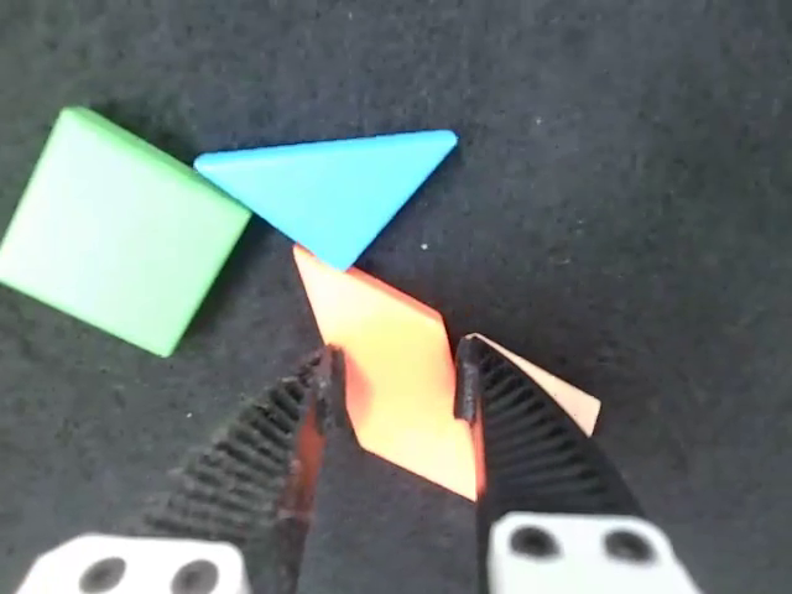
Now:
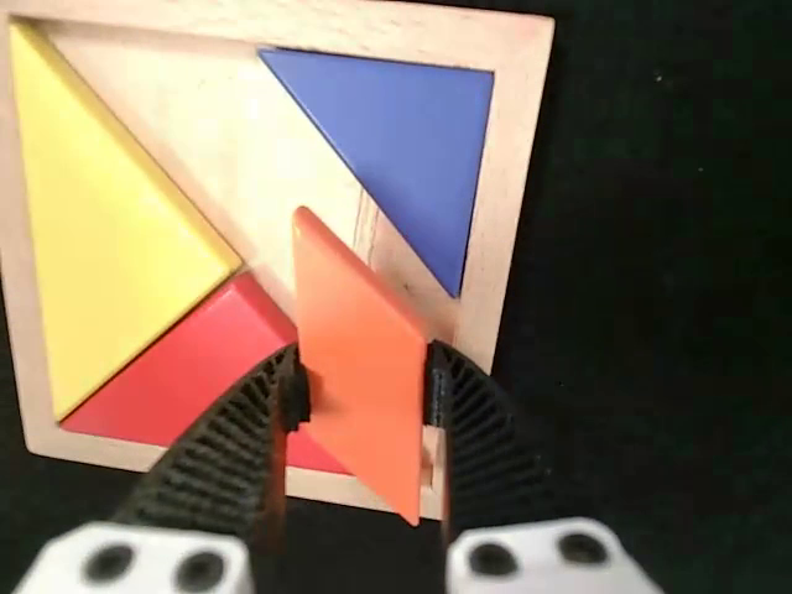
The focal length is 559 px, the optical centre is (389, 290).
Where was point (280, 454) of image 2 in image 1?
on the gripper
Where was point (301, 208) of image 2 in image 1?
moved
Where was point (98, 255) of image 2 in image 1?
out of view
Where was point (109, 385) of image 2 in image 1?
out of view
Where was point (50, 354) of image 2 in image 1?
out of view
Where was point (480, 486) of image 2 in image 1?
on the gripper
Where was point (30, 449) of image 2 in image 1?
out of view
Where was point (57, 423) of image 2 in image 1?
out of view
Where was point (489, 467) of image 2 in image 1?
on the gripper
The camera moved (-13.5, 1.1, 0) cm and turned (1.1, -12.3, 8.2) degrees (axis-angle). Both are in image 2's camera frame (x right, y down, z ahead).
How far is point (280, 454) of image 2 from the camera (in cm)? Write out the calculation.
Match in image 1: it moves with the camera, so can't triangulate
Estimated depth: about 10.2 cm
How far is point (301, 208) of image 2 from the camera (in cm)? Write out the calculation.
Match in image 1: it moved, so can't triangulate
Estimated depth: about 11.5 cm
